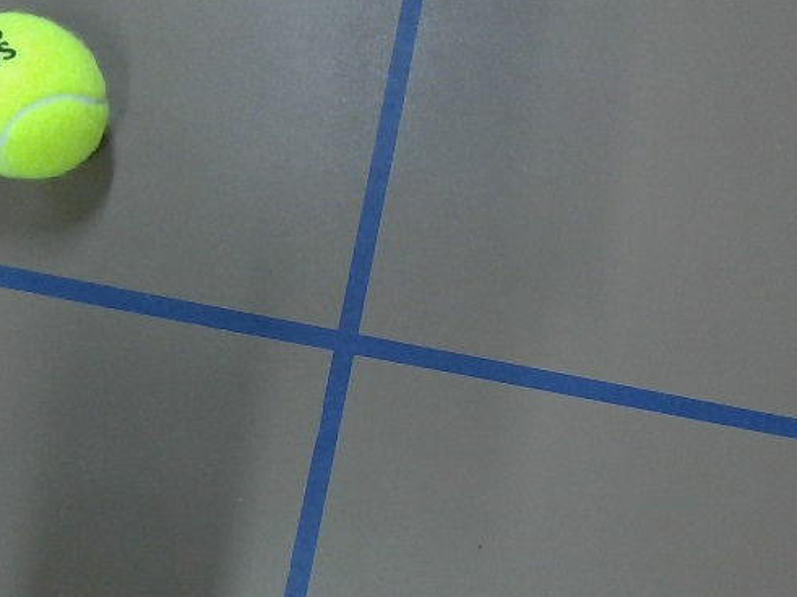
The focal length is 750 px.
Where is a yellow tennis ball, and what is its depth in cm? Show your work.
Pixel: (18, 91)
Opposite edges: (11, 13), (27, 176)
Apparent span = √((27 − 11)² + (176 − 13)²) = 164 px
Real span ≈ 6.5 cm
Distance = focal length × real span ÷ apparent span = 750 × 6.5 ÷ 164 = 29.7 cm
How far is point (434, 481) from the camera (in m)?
0.35
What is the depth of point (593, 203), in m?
0.38
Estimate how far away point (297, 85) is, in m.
0.37
